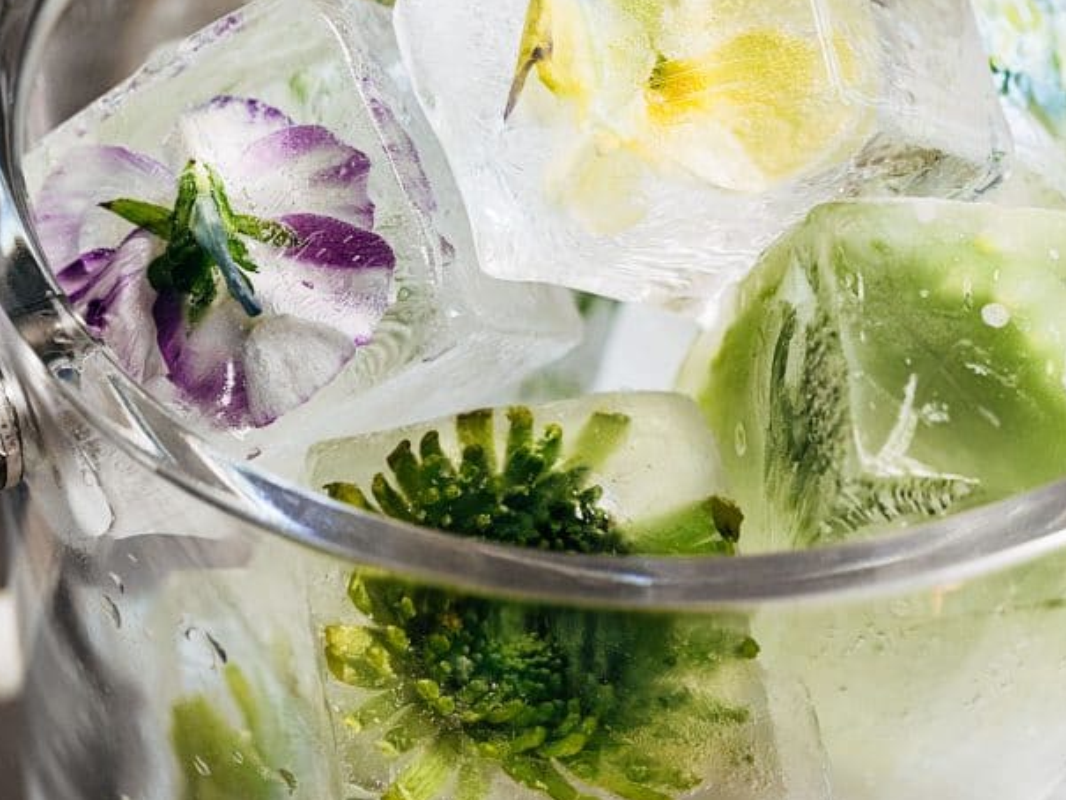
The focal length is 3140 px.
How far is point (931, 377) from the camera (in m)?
0.24
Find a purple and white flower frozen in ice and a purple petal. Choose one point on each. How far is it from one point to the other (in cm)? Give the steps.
Purple and white flower frozen in ice: at (222, 258), depth: about 24.1 cm
Purple petal: at (277, 161), depth: about 24.8 cm
Offset across the image: about 0.8 cm
Depth offset = 24.8 - 24.1 = 0.7 cm
Distance = sqrt(offset across the image^2 + depth offset^2) = sqrt(0.8^2 + 0.7^2) = 1.1 cm
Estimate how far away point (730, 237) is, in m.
0.25
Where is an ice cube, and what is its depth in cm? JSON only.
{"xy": [691, 44], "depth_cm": 24.7}
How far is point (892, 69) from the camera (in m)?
0.25
